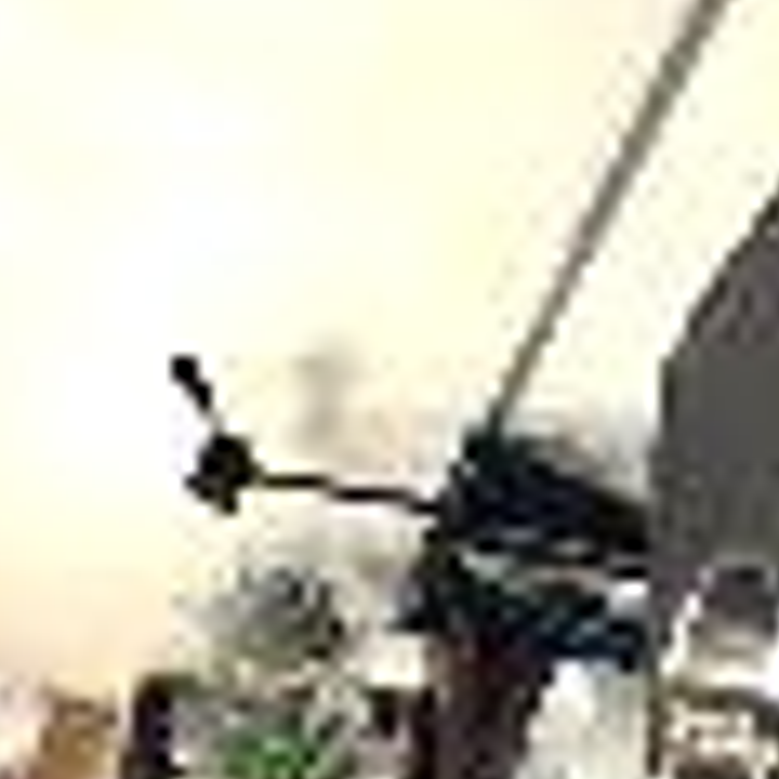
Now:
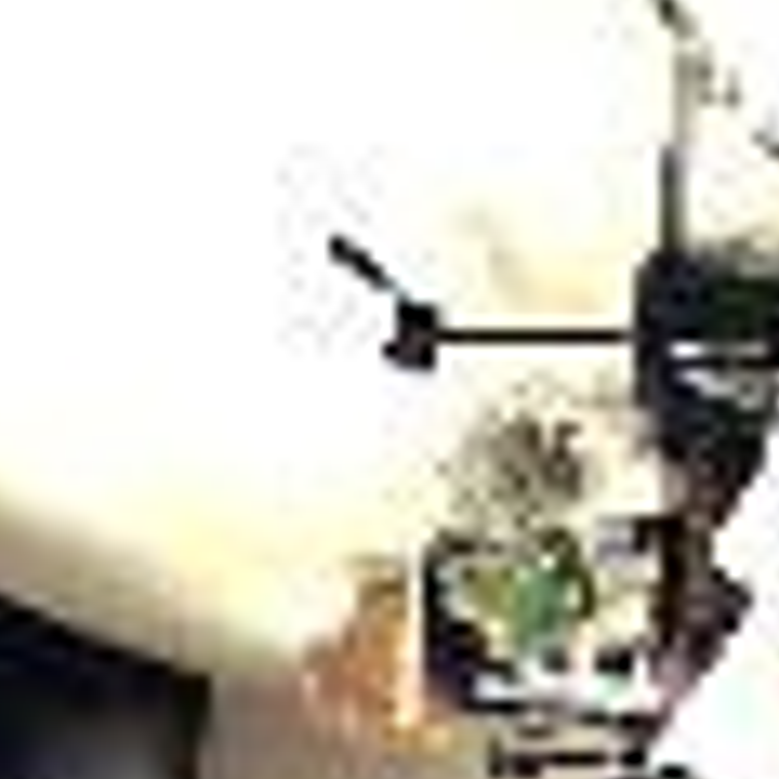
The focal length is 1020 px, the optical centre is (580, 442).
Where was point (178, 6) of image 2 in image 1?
[101, 77]
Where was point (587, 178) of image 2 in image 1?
[445, 346]
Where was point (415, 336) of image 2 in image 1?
[222, 470]
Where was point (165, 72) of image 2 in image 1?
[55, 139]
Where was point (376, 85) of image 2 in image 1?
[267, 211]
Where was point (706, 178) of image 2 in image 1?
[551, 372]
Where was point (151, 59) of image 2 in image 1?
[48, 122]
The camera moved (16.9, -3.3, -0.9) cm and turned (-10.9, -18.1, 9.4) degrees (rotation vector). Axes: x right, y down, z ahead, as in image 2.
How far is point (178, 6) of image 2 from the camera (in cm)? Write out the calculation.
In image 1: (101, 77)
Lens distortion: too large to triangulate
Estimated depth: about 95.5 cm
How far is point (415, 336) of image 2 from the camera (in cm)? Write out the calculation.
In image 1: (222, 470)
Lens distortion: too large to triangulate
Estimated depth: about 134.6 cm
